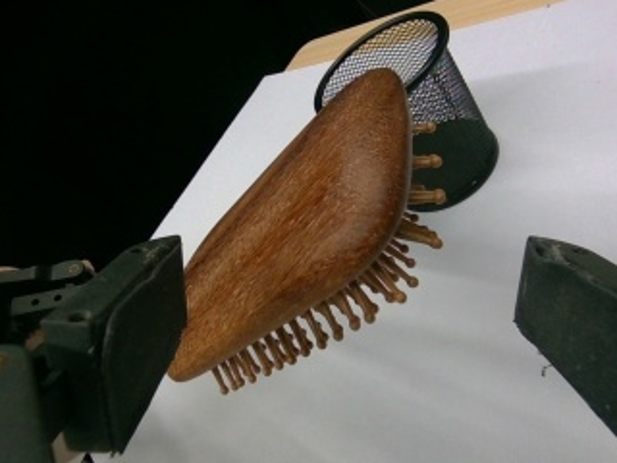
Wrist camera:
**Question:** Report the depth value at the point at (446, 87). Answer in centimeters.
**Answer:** about 23.0 cm

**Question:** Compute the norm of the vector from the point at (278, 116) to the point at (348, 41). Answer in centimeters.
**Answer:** about 15.6 cm

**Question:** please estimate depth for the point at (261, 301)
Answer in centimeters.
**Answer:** about 11.0 cm

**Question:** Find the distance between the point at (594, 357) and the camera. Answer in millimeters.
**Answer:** about 73 mm

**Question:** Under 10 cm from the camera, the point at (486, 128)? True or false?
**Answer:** false

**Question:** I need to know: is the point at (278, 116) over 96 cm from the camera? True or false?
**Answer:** false

